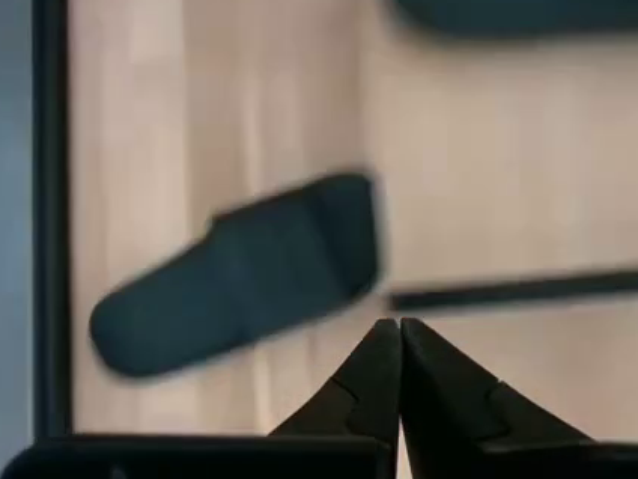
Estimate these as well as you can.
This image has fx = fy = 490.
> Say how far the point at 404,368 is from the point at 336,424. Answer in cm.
2.6 centimeters.
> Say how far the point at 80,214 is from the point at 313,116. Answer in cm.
20.7 centimeters.
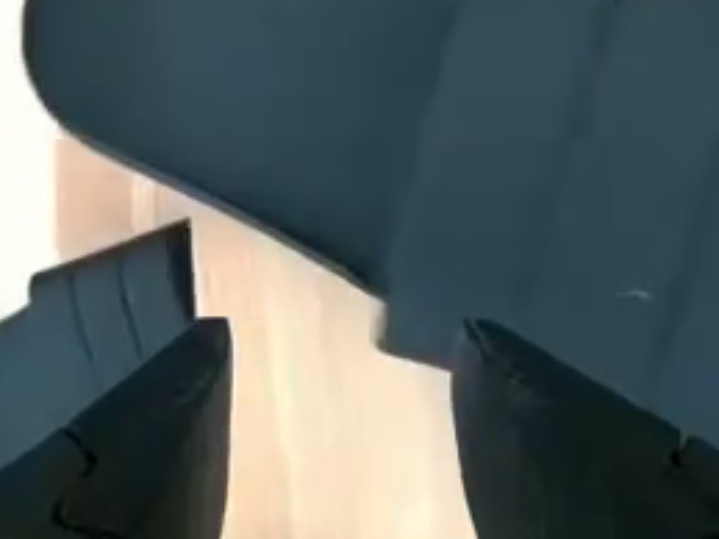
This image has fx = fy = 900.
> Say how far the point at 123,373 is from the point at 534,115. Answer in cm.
24.0 centimeters.
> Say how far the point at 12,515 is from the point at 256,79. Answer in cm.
15.9 centimeters.
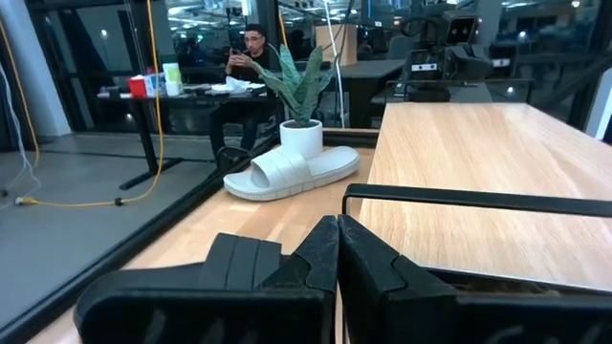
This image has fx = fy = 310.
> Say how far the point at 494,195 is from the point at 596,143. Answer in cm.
17.9 centimeters.
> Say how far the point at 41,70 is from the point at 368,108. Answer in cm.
507.2 centimeters.
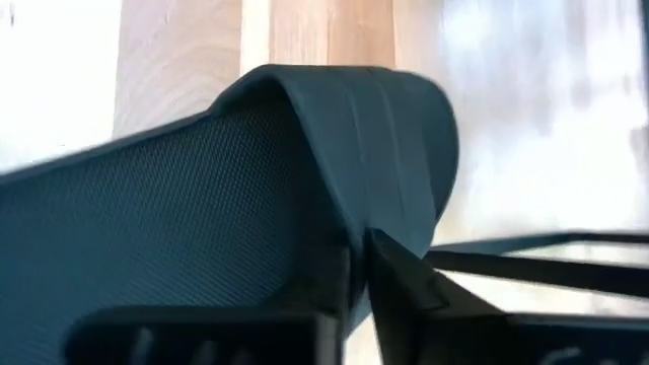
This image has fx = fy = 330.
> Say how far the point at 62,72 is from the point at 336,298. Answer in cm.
12.6 centimeters.
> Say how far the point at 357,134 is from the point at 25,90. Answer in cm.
11.3 centimeters.
